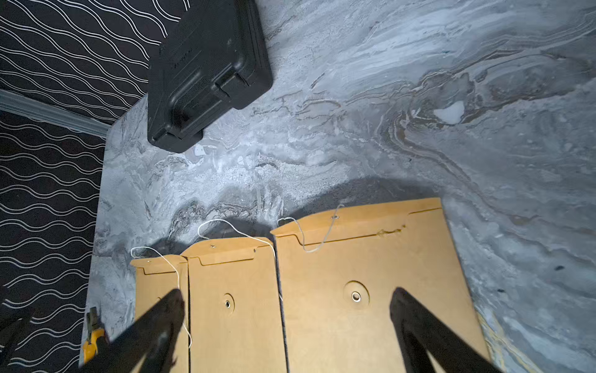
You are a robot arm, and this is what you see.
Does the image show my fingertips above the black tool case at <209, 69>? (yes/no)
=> No
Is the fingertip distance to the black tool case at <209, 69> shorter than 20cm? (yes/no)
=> No
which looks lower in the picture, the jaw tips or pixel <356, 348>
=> Pixel <356, 348>
